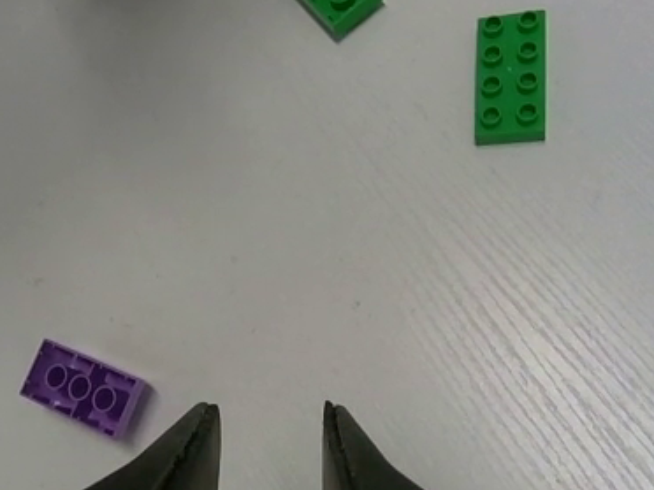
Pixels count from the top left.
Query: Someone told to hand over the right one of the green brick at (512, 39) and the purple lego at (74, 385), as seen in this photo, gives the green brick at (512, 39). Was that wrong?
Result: no
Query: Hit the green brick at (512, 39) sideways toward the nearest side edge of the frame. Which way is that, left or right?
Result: right
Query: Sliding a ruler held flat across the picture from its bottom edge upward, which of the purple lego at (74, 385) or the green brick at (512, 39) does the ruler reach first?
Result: the purple lego
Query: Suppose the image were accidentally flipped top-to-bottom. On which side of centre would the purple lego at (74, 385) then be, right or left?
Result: left
